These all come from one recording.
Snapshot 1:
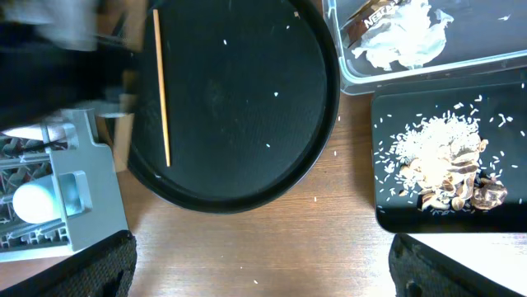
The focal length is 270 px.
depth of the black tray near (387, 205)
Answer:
~37.0 cm
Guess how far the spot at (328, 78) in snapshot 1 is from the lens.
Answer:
~36.7 cm
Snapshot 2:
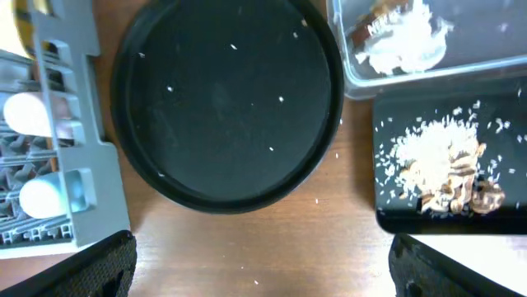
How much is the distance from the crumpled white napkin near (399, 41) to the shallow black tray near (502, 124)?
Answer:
~17.6 cm
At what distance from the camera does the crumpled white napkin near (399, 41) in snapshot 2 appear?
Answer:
~33.2 cm
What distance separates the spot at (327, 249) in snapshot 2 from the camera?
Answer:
~39.9 cm
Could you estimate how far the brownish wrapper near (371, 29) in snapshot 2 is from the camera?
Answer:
~33.6 cm
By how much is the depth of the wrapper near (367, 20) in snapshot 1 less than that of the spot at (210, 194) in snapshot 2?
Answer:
10.7 cm
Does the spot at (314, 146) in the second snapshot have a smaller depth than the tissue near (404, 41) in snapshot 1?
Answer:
no
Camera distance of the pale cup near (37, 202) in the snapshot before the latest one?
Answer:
~36.2 cm
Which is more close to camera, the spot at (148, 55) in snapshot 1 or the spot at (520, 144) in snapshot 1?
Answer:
the spot at (520, 144) in snapshot 1
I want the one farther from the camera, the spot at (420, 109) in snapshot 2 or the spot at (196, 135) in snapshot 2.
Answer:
the spot at (196, 135) in snapshot 2
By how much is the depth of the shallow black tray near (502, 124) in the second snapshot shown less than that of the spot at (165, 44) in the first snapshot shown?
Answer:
7.3 cm
